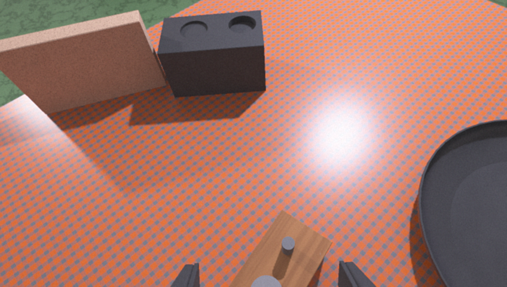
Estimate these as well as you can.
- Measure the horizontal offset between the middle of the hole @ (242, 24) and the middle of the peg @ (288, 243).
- 24.3 cm.
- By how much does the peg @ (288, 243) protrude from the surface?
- 1.6 cm.
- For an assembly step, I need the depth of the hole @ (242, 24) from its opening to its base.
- 0.8 cm.
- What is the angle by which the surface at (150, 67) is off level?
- 90°.
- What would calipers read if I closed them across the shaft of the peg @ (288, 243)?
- 0.9 cm.
